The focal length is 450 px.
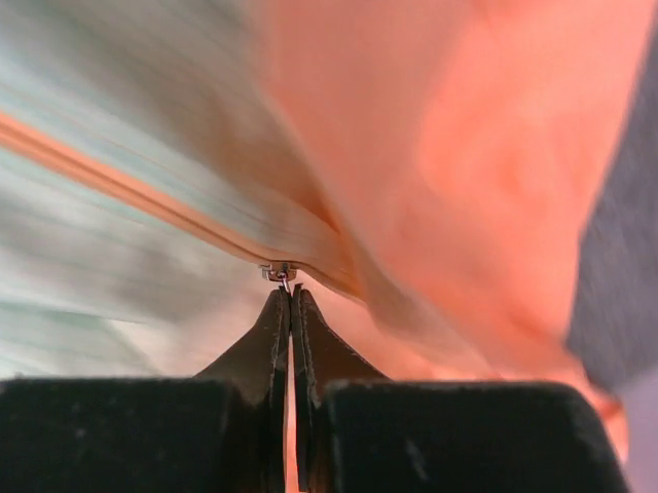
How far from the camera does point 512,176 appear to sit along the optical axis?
21.7 centimetres

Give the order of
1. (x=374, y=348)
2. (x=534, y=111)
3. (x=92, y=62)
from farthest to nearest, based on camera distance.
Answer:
(x=374, y=348), (x=534, y=111), (x=92, y=62)

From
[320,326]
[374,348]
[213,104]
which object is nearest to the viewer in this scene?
[320,326]

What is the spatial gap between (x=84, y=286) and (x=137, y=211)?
0.122 feet

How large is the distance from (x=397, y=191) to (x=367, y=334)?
0.251ft

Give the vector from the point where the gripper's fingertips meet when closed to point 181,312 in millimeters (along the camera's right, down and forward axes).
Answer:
(-51, 11, 37)

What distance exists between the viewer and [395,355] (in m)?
0.243

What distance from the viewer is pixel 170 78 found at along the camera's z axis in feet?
0.457

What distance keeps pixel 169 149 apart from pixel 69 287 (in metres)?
0.066

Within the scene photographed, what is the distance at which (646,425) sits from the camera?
0.421m

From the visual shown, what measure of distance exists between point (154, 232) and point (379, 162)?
0.309 feet

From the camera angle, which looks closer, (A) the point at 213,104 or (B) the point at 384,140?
(A) the point at 213,104

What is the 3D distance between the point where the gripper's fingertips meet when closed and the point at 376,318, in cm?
8.8

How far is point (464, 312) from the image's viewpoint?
25.2 centimetres

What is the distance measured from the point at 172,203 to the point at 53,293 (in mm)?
56

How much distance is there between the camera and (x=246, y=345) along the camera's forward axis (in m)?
0.094

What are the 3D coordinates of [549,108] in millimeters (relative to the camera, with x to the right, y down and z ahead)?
(98, -62, 205)

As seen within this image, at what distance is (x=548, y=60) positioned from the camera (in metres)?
0.190

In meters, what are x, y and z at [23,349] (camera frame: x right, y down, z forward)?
(-0.122, 0.041, 0.168)

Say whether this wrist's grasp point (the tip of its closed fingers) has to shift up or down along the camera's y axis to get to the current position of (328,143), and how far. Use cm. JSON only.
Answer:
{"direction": "up", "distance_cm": 5.7}

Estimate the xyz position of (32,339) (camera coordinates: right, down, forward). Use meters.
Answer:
(-0.119, 0.037, 0.169)

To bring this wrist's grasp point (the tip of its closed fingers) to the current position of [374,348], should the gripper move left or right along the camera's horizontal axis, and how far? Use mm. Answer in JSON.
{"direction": "right", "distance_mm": 36}

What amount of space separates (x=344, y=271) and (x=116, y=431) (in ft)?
0.573

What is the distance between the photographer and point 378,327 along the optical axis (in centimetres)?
23.1

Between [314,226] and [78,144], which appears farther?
[314,226]

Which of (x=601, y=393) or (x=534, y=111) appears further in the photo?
(x=601, y=393)

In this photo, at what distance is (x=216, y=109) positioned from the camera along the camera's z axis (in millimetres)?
151
